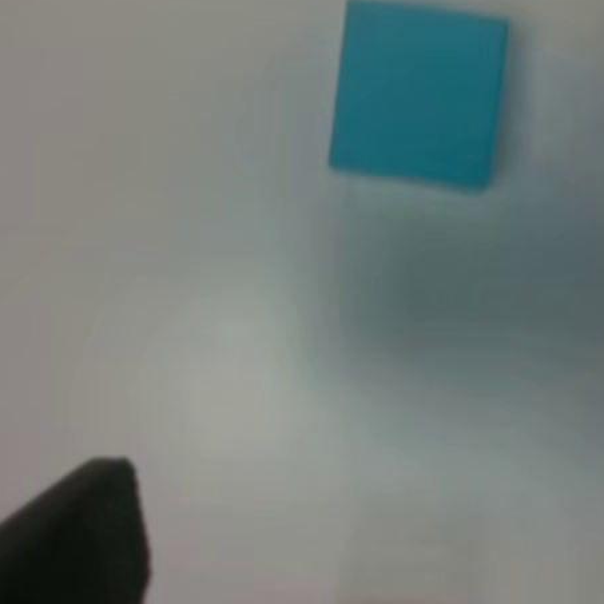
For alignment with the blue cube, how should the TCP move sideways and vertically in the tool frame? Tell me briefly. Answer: 0.2 inches to the left and 1.9 inches up.
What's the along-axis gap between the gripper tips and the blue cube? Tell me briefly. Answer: Something like 3.8 inches.
